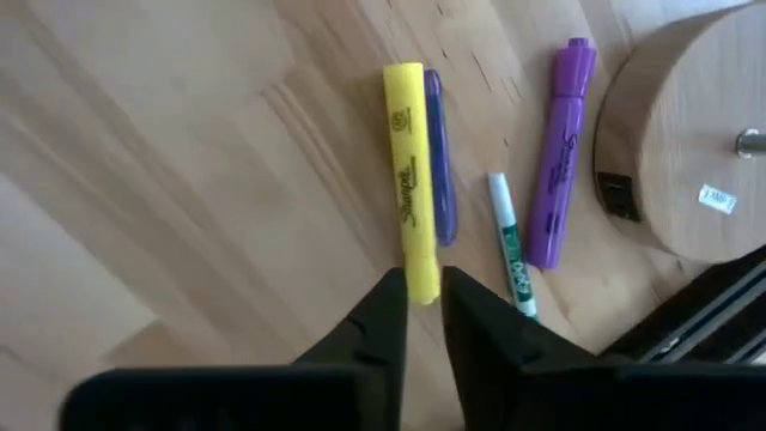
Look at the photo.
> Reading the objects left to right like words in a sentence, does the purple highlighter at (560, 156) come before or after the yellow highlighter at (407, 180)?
after
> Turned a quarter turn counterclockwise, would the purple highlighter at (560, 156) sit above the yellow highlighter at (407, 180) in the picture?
yes
